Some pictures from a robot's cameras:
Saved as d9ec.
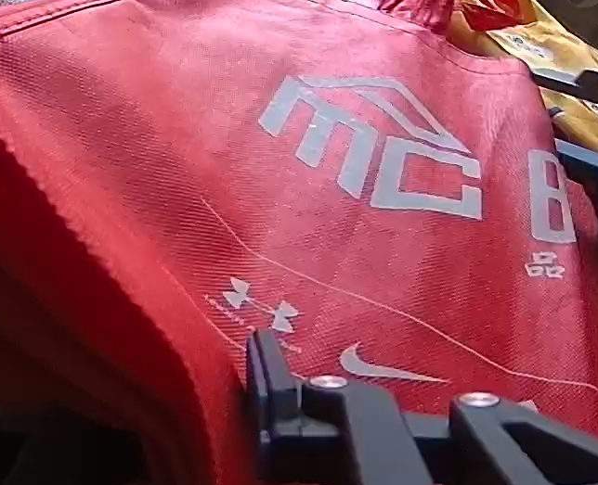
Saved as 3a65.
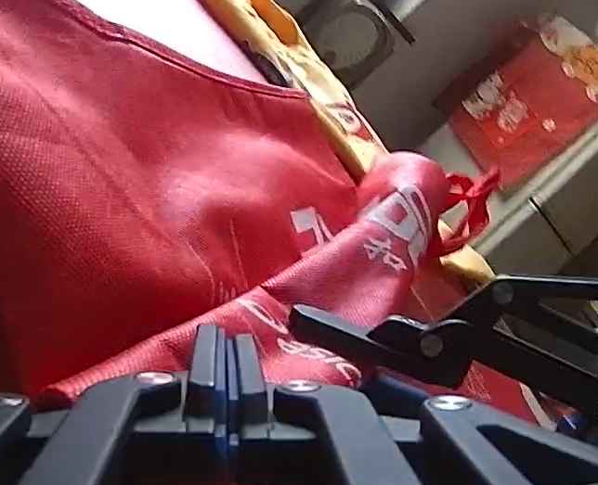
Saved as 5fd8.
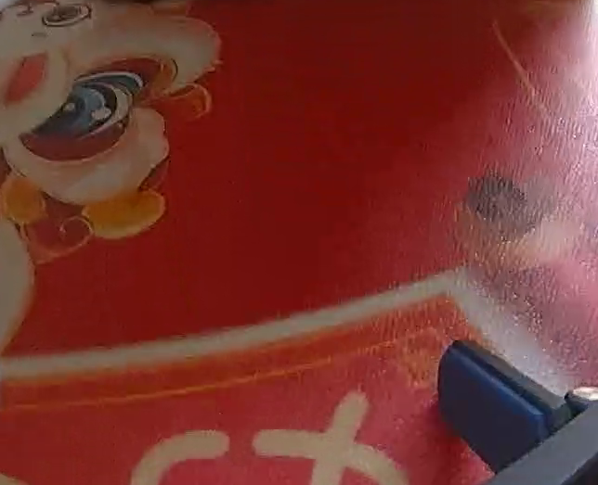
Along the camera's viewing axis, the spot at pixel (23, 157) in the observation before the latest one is 0.136 m out.
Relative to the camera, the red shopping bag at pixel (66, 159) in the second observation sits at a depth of 0.150 m.
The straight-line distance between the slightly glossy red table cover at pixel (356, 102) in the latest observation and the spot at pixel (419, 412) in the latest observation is 0.135 m.
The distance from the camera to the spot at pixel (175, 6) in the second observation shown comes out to 0.565 m.
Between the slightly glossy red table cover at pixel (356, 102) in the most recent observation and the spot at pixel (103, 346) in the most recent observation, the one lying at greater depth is the slightly glossy red table cover at pixel (356, 102) in the most recent observation.
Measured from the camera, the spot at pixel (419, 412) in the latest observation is 0.159 m away.
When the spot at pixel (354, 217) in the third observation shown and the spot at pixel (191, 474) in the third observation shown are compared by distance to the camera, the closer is the spot at pixel (191, 474) in the third observation shown.
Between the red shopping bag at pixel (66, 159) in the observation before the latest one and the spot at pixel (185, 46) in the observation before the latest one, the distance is 0.346 m.
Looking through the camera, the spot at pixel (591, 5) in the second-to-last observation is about 2.349 m away.
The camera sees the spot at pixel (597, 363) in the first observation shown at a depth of 0.256 m.
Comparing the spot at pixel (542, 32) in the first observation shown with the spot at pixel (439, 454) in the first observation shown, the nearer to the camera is the spot at pixel (439, 454) in the first observation shown.
